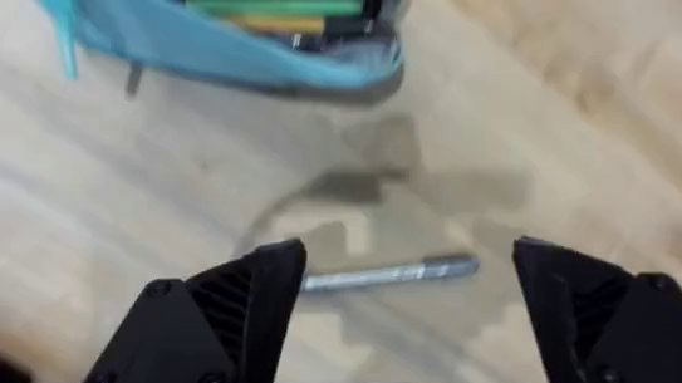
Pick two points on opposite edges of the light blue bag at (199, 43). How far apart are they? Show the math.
Physical size ~ 21.7 cm
Edges: (58, 35), (402, 55)
Size in the image = sqrt((402 - 58)**2 + (55 - 35)**2) = 345 px
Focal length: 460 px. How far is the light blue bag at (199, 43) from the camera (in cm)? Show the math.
Distance = focal length * physical size / size in the image = 460 * 21.7 / 345 = 28.9 cm
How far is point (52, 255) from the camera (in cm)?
32.7
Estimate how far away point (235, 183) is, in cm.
33.9
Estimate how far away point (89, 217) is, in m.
0.328
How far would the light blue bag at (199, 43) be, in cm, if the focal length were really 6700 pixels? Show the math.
Distance = focal length * physical size / size in the image = 6700 * 21.7 / 345 = 421.4 cm
